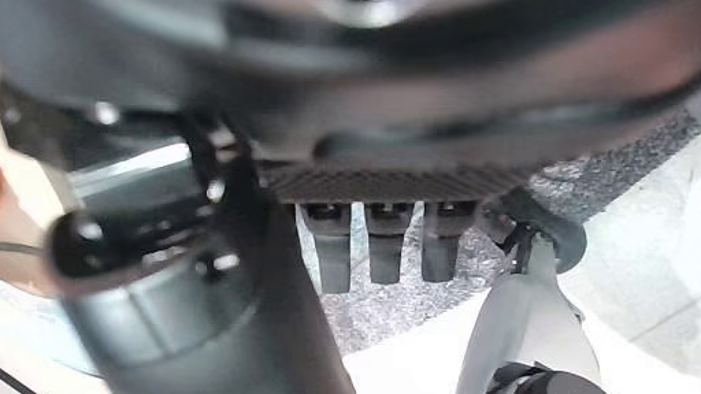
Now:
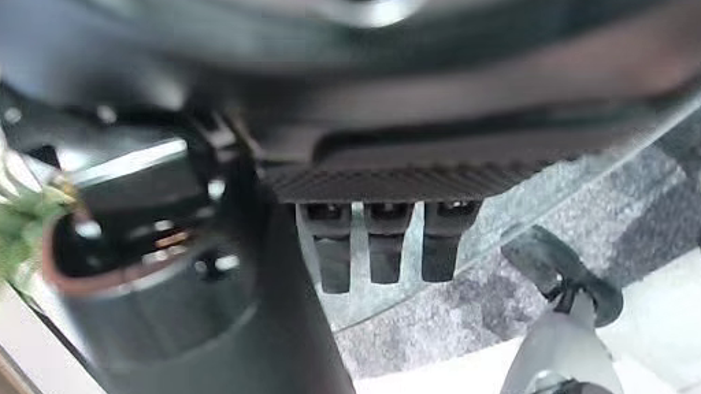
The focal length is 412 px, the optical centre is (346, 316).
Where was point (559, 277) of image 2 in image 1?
[513, 223]
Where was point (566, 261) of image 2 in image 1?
[518, 202]
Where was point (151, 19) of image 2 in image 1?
on the gripper
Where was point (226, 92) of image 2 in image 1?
on the gripper
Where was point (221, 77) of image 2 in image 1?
on the gripper
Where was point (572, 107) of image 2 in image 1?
on the gripper
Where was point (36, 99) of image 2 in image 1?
on the gripper
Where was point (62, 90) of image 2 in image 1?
on the gripper
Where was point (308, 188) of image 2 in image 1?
on the gripper
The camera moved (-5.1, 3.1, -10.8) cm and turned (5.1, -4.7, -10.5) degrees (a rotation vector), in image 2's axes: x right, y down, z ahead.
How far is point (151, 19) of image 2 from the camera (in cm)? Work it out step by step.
Match in image 1: it moves with the camera, so can't triangulate
Depth by eye ≈ 4.5 cm
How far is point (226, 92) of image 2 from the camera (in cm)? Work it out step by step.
Match in image 1: it moves with the camera, so can't triangulate
Depth by eye ≈ 5.2 cm
